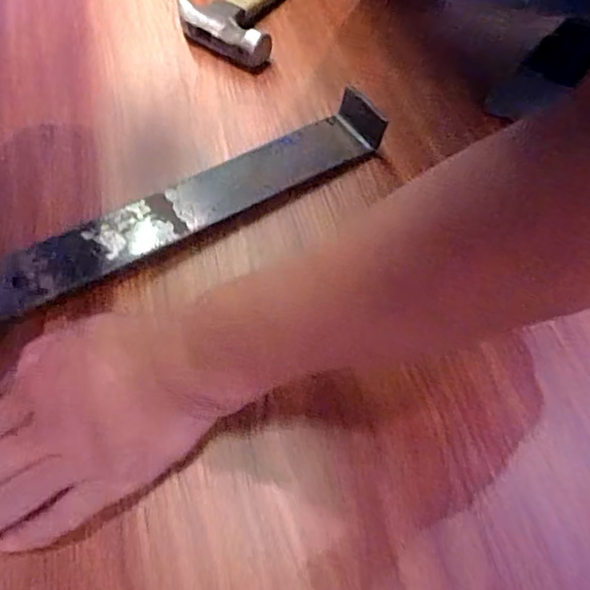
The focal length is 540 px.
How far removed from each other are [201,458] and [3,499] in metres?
0.104

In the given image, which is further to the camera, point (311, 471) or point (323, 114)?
point (323, 114)

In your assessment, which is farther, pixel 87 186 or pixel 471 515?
pixel 87 186

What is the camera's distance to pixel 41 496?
0.271 meters

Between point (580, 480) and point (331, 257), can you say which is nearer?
point (580, 480)

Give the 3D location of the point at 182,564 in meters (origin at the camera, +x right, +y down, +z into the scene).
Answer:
(-0.060, 0.144, 0.282)

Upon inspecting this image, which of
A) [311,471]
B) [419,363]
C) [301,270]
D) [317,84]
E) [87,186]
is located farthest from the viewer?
[317,84]

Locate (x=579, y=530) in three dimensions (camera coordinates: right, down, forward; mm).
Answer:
(150, 124, 286)

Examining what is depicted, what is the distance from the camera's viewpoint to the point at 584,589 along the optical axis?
27.1 centimetres

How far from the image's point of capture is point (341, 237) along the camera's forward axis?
1.267 feet

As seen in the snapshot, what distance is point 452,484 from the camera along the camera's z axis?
0.300m

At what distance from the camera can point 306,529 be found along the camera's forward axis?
11.30 inches

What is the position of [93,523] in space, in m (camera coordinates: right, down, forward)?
(-0.110, 0.124, 0.285)

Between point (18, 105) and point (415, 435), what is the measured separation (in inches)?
17.28

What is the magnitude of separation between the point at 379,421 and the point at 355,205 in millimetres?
163

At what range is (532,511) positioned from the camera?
0.960 ft

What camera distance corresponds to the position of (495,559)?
280 mm

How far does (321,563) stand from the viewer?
0.278 m

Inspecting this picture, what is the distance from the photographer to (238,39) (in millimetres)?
477

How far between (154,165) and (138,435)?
0.234 metres

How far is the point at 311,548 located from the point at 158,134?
1.127 feet

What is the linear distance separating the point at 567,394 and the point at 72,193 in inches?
14.92

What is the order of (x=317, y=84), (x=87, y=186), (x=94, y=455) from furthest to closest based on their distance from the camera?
(x=317, y=84) → (x=87, y=186) → (x=94, y=455)
